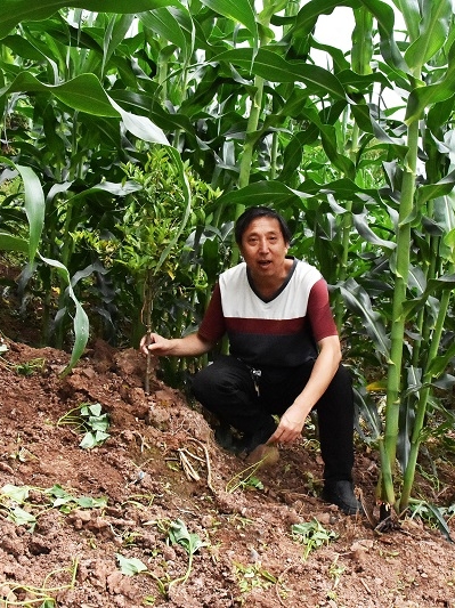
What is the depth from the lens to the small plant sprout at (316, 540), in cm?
241.4
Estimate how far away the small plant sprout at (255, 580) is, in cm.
202.5
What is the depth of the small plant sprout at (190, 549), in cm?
211.9
